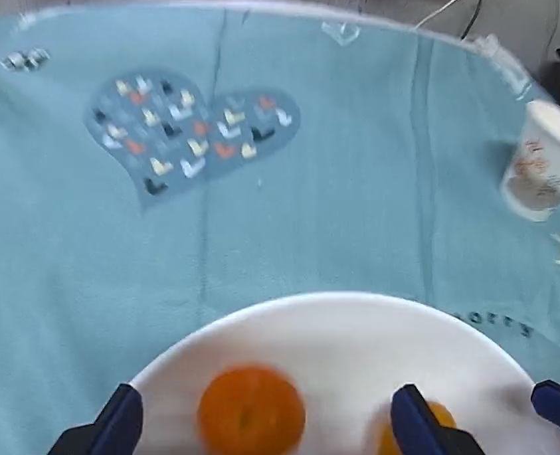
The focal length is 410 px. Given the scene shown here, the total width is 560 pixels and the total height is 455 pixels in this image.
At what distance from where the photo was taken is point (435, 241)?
10.37 inches

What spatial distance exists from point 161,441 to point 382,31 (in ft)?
1.495

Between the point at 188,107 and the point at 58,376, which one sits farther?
the point at 188,107

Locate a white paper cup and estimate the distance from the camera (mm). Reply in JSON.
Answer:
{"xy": [548, 169], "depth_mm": 261}

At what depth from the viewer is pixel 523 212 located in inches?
11.66

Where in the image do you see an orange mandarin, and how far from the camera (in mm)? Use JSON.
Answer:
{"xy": [252, 423], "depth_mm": 145}

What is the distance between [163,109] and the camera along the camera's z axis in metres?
0.305

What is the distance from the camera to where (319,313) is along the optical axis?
0.185 metres

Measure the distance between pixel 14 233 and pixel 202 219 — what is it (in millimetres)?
121

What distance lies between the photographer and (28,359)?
0.175m

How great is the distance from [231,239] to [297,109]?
138mm

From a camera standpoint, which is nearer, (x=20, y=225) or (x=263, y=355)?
(x=263, y=355)

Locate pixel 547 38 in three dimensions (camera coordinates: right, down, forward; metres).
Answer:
(0.772, -0.578, 0.911)

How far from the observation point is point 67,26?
0.364 meters

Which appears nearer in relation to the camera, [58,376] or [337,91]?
[58,376]

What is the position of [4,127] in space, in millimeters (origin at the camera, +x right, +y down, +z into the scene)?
(-218, -88, 267)

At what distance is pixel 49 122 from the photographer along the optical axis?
0.896 ft

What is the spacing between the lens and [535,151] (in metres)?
0.264

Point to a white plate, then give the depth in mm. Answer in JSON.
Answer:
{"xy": [332, 325], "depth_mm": 187}

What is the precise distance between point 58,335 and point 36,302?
2.5cm
